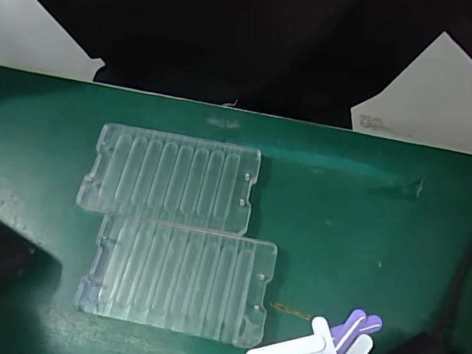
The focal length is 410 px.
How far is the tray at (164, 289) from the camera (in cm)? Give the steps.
Edge pixels: (80, 281), (264, 322)
Actual size: about 12.6 cm
Size in the image = sqrt((264 - 80)^2 + (322 - 281)^2) = 189 px
Depth = focal length * actual size / size in the image = 410 * 12.6 / 189 = 27.3 cm
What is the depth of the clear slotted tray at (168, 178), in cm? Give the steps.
Edge pixels: (82, 180), (251, 210)
Actual size: about 12.7 cm
Size in the image = sqrt((251 - 82)^2 + (210 - 180)^2) = 172 px
Depth = focal length * actual size / size in the image = 410 * 12.7 / 172 = 30.3 cm
